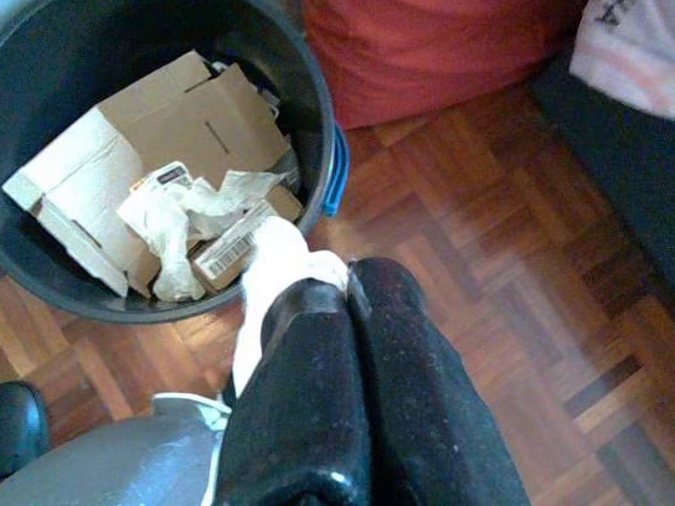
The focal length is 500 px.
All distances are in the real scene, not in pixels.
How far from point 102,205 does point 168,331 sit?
222 millimetres

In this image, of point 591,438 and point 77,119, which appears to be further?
point 591,438

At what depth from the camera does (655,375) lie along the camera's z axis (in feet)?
2.27

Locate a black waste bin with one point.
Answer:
[89, 15]

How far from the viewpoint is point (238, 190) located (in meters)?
0.53

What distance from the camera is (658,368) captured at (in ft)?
2.27

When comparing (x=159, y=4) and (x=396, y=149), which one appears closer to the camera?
(x=159, y=4)

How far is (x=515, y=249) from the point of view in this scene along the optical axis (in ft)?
2.30

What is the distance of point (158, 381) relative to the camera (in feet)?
2.15

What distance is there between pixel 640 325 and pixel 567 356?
0.378 feet

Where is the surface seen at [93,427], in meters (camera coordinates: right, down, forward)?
(-0.317, 0.227, 0.643)

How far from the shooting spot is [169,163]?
0.53 metres

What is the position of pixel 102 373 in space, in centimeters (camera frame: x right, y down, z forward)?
(-30.9, 15.9, 65.1)

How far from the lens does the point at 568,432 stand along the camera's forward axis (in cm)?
67.6

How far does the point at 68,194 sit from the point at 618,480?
76.1cm

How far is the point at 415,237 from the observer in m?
0.70

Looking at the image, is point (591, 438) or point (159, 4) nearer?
point (159, 4)

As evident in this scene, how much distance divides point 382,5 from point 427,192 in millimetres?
285
